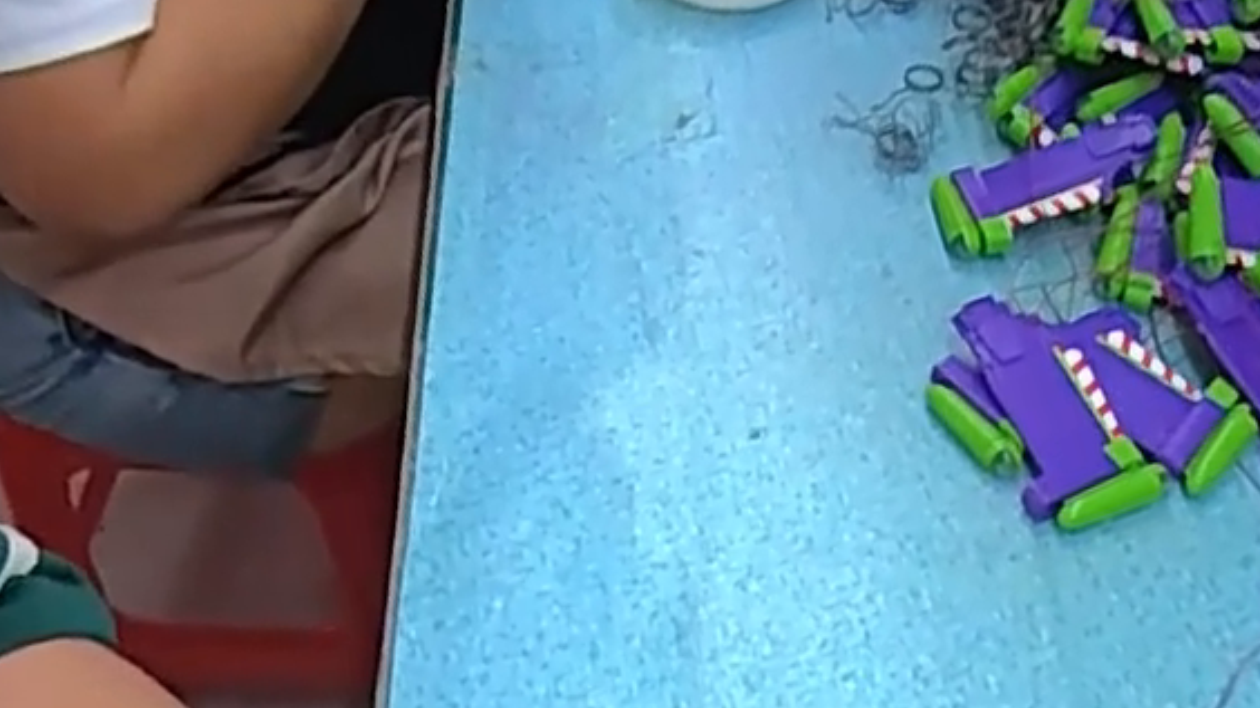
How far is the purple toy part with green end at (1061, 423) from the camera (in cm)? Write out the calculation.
Edge pixels: (963, 305), (1147, 504)
Actual size ≈ 9.5 cm
Size in the image = √((1147 - 963)² + (504 - 305)²) = 271 px
Focal length ≈ 1340 px
Depth = focal length × actual size / size in the image = 1340 × 9.5 / 271 = 47.0 cm
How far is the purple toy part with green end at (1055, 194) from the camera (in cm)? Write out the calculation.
Edge pixels: (933, 211), (1155, 135)
Actual size ≈ 9.5 cm
Size in the image = √((1155 - 933)² + (211 - 135)²) = 235 px
Depth = focal length × actual size / size in the image = 1340 × 9.5 / 235 = 54.2 cm
